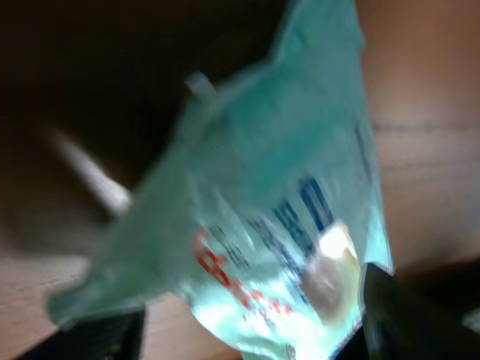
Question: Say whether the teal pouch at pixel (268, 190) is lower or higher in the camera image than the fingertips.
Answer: Higher.

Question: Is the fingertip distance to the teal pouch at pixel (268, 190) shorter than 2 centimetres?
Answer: No.

